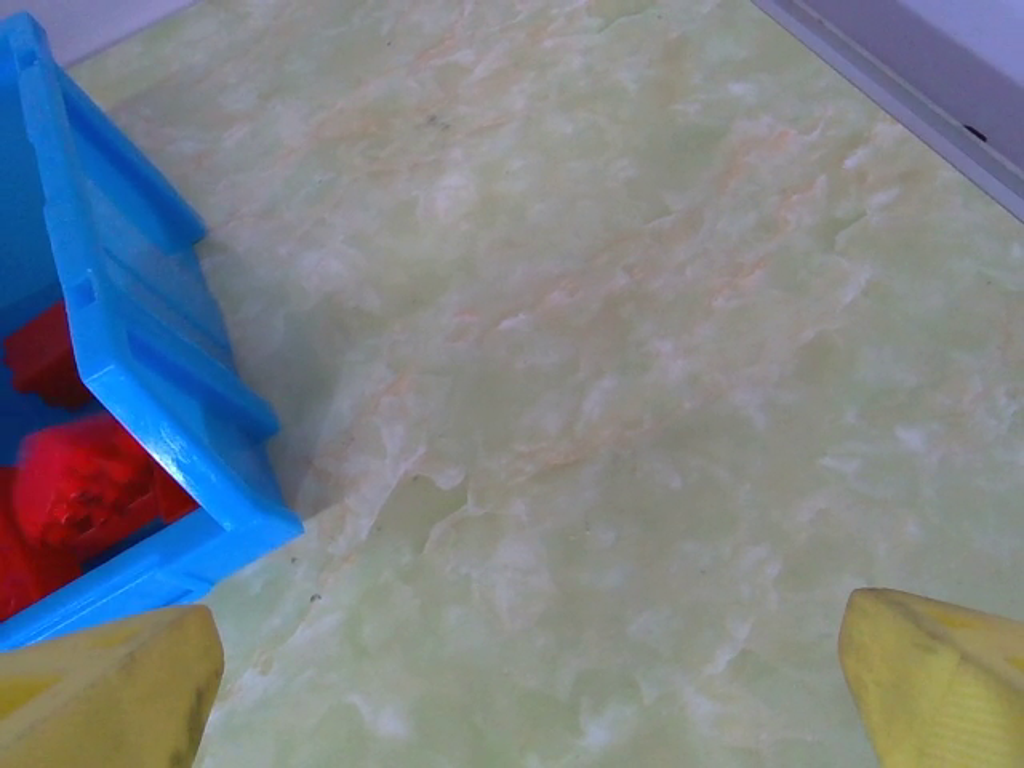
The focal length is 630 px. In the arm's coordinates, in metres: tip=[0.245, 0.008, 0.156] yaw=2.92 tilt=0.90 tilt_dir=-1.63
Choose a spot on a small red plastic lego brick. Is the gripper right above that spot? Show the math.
Small red plastic lego brick: pixel (37, 351)
Spot straight below the gripper: (609, 660)
Gap right in the picture ≈ -0.249 m
Gap up in the picture ≈ 0.135 m
Picture right, in the arm's axes = (cos(yaw), sin(yaw)) = (cos(2.92), sin(2.92)) = (-0.976, 0.220)
Picture up, in the arm's axes = (-sin(yaw), cos(yaw)) = (-0.220, -0.976)
Move = gap right · picture right + gap up · picture up = -0.249 · (-0.976, 0.220) + 0.135 · (-0.220, -0.976) = (0.213, -0.187) m
New position = tip + move = (0.245, 0.008) + (0.213, -0.187) = (0.458, -0.179) m
Length of the move = √(0.213² + (-0.187)²) = 0.283 m
Lined up (within 0.02 m)? 0.283 ≥ 0.02, so no
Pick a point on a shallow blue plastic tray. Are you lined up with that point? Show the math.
Shallow blue plastic tray: pixel (112, 200)
Spot straight below the gripper: (609, 660)
Gap right in the picture ≈ -0.191 m
Gap up in the picture ≈ 0.182 m
Picture right, in the arm's axes = (cos(yaw), sin(yaw)) = (cos(2.92), sin(2.92)) = (-0.976, 0.220)
Picture up, in the arm's axes = (-sin(yaw), cos(yaw)) = (-0.220, -0.976)
Move = gap right · picture right + gap up · picture up = -0.191 · (-0.976, 0.220) + 0.182 · (-0.220, -0.976) = (0.146, -0.220) m
New position = tip + move = (0.245, 0.008) + (0.146, -0.220) = (0.391, -0.212) m
Length of the move = √(0.146² + (-0.220)²) = 0.264 m
Lined up (within 0.02 m)? 0.264 ≥ 0.02, so no
